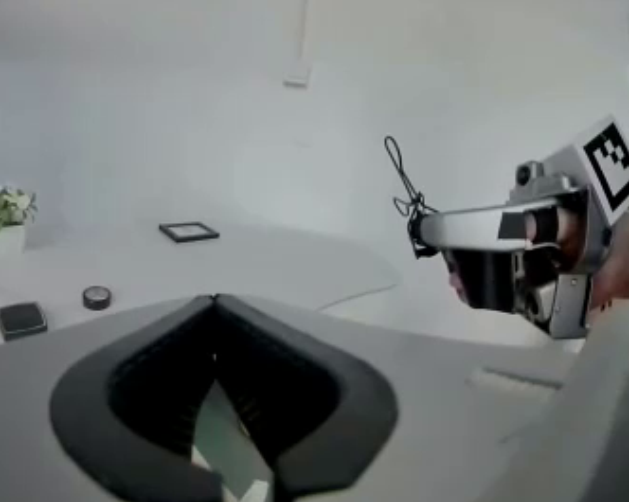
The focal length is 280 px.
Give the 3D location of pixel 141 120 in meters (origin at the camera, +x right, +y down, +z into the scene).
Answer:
(-0.690, -0.512, 0.927)

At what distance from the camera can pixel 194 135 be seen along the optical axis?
3.214ft

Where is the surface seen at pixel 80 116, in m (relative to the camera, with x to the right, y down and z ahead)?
(-1.013, -0.550, 0.875)

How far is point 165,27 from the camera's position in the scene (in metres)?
0.80

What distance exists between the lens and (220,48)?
87.3 cm

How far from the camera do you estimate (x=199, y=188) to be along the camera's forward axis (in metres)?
1.05

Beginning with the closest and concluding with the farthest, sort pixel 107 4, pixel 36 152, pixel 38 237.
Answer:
pixel 38 237 < pixel 107 4 < pixel 36 152

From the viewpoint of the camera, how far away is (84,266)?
1.576 ft

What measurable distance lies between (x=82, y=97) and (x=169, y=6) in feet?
1.92

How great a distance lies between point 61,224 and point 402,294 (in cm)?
159.7

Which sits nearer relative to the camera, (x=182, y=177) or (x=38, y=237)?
(x=38, y=237)

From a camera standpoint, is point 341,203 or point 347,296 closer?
point 347,296

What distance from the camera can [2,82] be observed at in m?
0.72

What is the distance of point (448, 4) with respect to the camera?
3.038 ft

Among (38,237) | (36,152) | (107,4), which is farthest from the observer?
(36,152)

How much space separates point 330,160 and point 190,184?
565mm

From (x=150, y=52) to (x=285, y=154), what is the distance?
71.9cm

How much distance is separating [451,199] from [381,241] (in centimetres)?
33.1

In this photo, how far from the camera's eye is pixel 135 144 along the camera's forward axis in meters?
0.96

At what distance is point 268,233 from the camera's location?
101.3 centimetres

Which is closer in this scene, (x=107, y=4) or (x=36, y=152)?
(x=107, y=4)

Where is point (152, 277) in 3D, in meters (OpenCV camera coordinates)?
(-0.326, 0.072, 0.545)

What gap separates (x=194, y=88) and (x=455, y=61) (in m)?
1.07
